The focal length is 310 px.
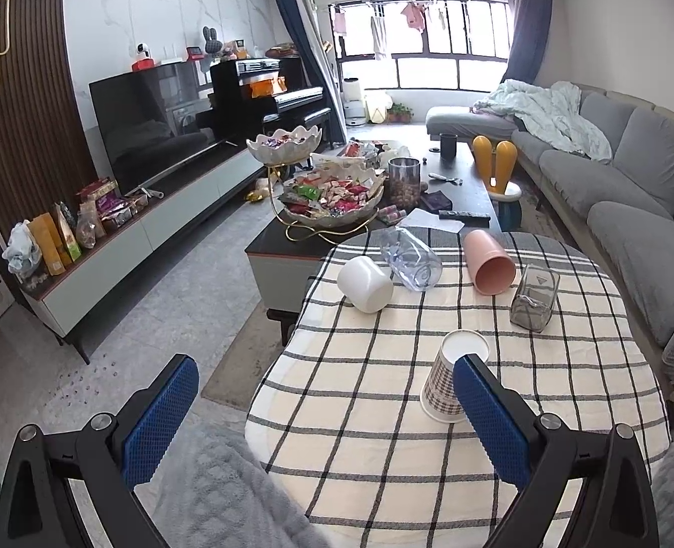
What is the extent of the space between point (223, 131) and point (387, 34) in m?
3.139

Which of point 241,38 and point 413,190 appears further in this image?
point 241,38

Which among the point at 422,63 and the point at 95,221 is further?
the point at 422,63

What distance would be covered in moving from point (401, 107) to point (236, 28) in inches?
113.43

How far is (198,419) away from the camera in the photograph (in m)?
0.843

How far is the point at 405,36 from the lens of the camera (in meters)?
3.480

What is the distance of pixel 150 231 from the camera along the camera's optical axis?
137.3 centimetres

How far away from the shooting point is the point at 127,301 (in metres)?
1.367

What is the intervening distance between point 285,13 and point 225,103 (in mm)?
1701

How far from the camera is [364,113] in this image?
4416 millimetres

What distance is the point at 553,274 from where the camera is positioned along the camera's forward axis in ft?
1.482

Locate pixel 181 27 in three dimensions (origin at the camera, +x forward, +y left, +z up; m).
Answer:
(1.567, 1.174, 1.890)

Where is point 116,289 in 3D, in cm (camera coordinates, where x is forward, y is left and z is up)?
(121.8, 106.3, -8.1)

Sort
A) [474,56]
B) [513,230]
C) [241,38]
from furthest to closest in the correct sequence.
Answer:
[474,56], [241,38], [513,230]

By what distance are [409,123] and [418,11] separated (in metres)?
1.804

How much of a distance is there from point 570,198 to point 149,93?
7.818ft

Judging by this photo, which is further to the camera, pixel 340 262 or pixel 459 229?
pixel 459 229

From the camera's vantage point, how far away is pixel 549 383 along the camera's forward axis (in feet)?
1.039

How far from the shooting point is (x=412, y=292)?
49.4 cm

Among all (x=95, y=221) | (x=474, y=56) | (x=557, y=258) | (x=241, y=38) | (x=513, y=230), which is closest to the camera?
(x=557, y=258)

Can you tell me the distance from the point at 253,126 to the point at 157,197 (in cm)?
116.1

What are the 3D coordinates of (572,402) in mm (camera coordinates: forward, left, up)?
(284, -303, -165)

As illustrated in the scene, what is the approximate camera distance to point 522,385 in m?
0.325
